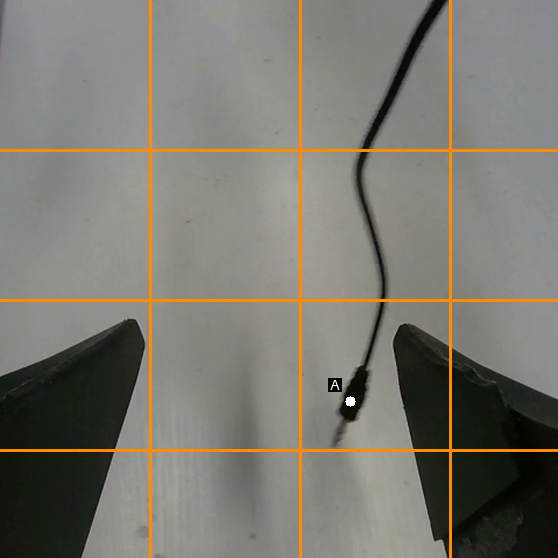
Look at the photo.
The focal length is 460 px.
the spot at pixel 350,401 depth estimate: 252 millimeters.
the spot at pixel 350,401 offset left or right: Right 42 millimeters.
